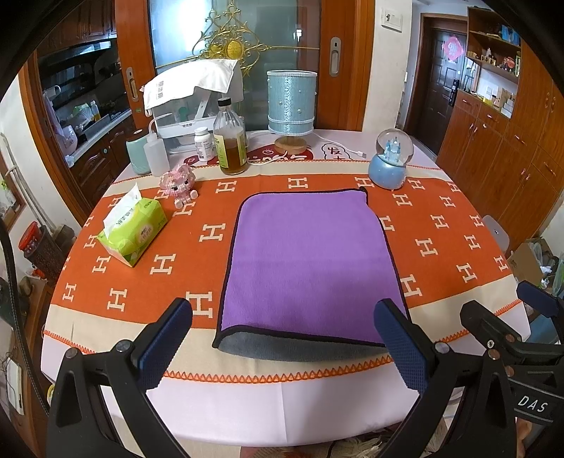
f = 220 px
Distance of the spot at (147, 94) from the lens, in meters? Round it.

0.46 meters.

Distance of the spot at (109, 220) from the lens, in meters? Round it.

0.35 meters.

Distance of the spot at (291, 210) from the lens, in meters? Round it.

0.44 meters.

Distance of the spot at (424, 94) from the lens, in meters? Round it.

2.16 meters.

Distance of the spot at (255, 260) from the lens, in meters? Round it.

0.36 meters.

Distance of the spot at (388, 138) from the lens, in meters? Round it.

0.43 meters.

